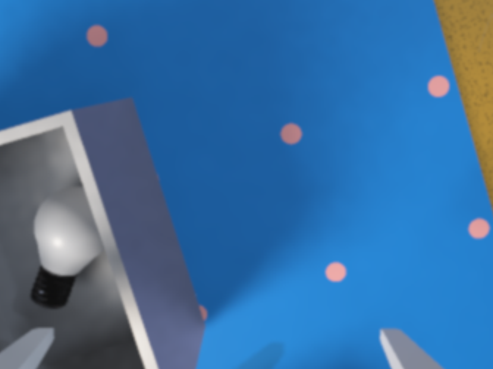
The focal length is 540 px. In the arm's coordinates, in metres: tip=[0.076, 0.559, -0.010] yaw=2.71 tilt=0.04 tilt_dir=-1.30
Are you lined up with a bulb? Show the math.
Bulb: at (63, 245)
Going straight down, the gripper lands at: (226, 279)
Offset right in the image ~ -0.053 m
Offset up in the image ~ 0.024 m
Image right, in the arm's axes = (cos(yaw), sin(yaw)) = (cos(2.71), sin(2.71)) = (-0.908, 0.418)
Image up, in the arm's axes = (-sin(yaw), cos(yaw)) = (-0.418, -0.908)
Move = offset right * image right + offset up * image up = -0.053 * (-0.908, 0.418) + 0.024 * (-0.418, -0.908) = (0.038, -0.044) m
Goal = tip + move = (0.076, 0.559) + (0.038, -0.044) = (0.114, 0.515) m
Length of the move = sqrt(0.038**2 + (-0.044)**2) = 0.058 m
Lined up (within 0.02 m)? 0.058 >= 0.02, so no
